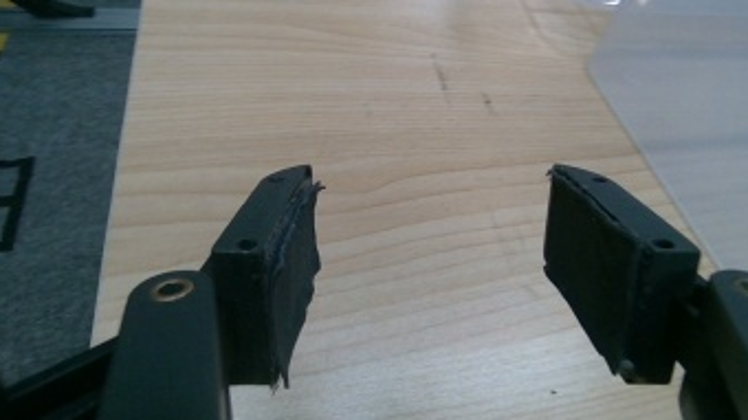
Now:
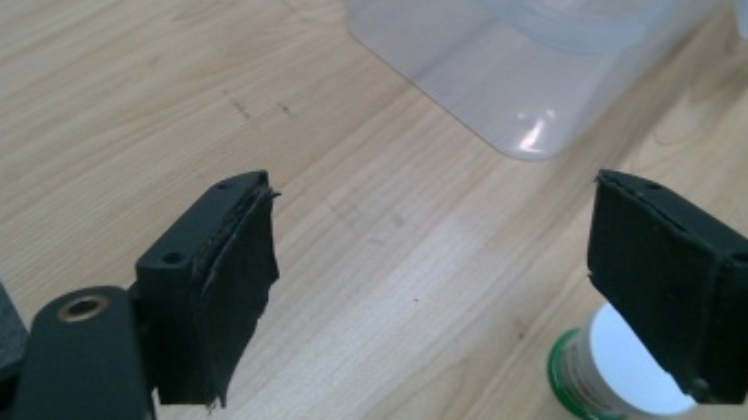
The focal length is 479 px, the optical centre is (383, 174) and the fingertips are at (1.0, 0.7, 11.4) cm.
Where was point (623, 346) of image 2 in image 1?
out of view
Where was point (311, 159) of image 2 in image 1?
[493, 162]
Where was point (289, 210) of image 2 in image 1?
[445, 197]
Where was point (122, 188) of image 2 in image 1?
[287, 81]
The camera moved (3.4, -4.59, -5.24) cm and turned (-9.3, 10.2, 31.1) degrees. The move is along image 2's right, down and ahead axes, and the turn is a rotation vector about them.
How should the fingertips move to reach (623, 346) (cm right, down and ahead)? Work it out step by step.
Same point in image 1: out of view, so can't triangulate
Estimated depth ~ 16.5 cm
Right of the camera ~ 8.4 cm
Down from the camera ~ 6.0 cm
Offset = (right, down, depth) - fingertips = (8.4, 6.0, 16.5) - (1.0, 0.7, 11.4) = (7.4, 5.3, 5.1) cm
Would closing now pinch that exact spot? no
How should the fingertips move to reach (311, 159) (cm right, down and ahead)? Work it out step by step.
Same point in image 1: (493, 162)
Lens distortion: small
Corrected for the turn = (493, 162) rotated by (9.3, -10.2, -31.1) degrees = (369, 55)
Disparity in y = 55 - 159 = -104 px
Pixels from centre = 55 - 174 = -119 px
Depth = (focal length * move down - pixels from centre * move ahead) / disparity = (479 * (-4.59) - (-119) * (-5.24)) / (-104) = (-2198.61 - 623.56) / (-104) = -2822.17 / (-104) = 27.1 cm
Right of the camera = (x - centre x) * depth / focal length = (311 - 383) * 27.1 / 479 = -4.1 cm
Down from the camera = (y - centre y) * depth / focal length = (159 - 174) * 27.1 / 479 = -0.8 cm
Offset = (right, down, depth) - fingertips = (-4.1, -0.8, 27.1) - (1.0, 0.7, 11.4) = (-5.1, -1.5, 15.7) cm
Would closing now pinch that exact spot? no
